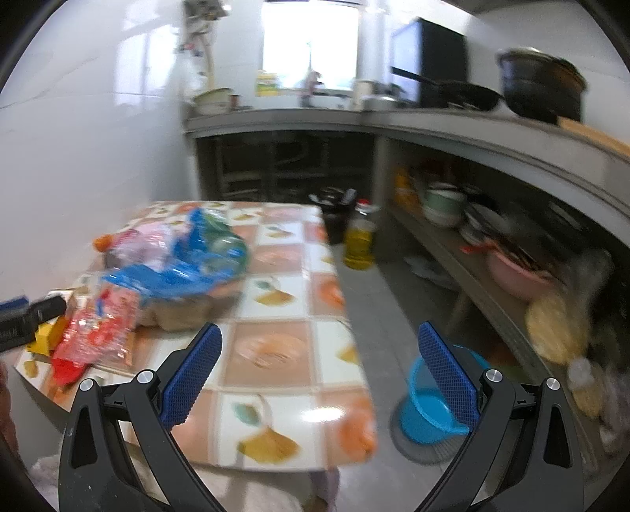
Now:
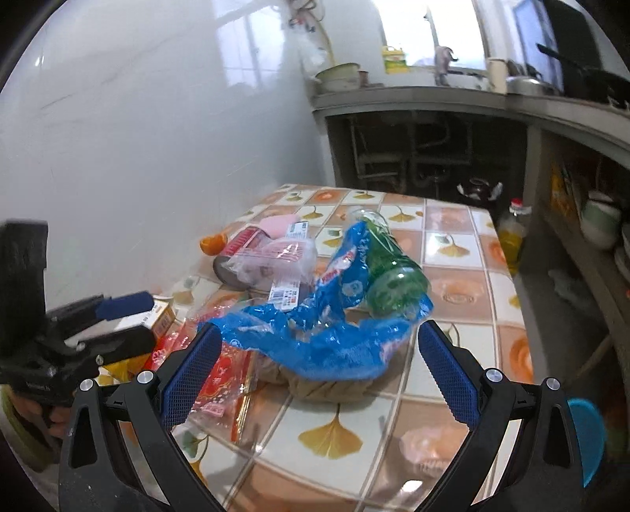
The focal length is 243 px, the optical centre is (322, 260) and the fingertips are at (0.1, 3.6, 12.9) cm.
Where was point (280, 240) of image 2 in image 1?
[150, 232]
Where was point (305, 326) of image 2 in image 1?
[167, 280]
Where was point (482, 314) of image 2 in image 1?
[295, 268]
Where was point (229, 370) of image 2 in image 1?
[120, 325]
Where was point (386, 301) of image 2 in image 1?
[217, 260]
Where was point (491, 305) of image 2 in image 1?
[304, 263]
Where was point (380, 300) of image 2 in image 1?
[213, 260]
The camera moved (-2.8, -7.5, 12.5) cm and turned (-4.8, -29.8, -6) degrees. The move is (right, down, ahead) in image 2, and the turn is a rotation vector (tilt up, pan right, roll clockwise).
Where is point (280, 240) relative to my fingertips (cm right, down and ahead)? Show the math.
Match in image 1: (150, 232)
Lens distortion: too large to triangulate
Depth: about 28.5 cm
Right of the camera = (x - centre x) * depth / focal length = (280 - 322) * 28.5 / 243 = -4.9 cm
Down from the camera = (y - centre y) * depth / focal length = (240 - 260) * 28.5 / 243 = -2.3 cm
Offset = (right, down, depth) - fingertips = (-4.9, -2.3, 28.5) - (0.1, 3.6, 12.9) = (-5.0, -5.9, 15.6) cm
Between the fingers? no
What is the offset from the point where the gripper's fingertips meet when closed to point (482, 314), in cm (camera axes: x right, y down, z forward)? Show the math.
Match in image 1: (295, 268)
Lens distortion: too large to triangulate
Depth: about 23.5 cm
Right of the camera: about 18.8 cm
Down from the camera: about 6.4 cm
Offset = (right, down, depth) - fingertips = (18.8, 6.4, 23.5) - (0.1, 3.6, 12.9) = (18.7, 2.8, 10.6) cm
Between the fingers? no
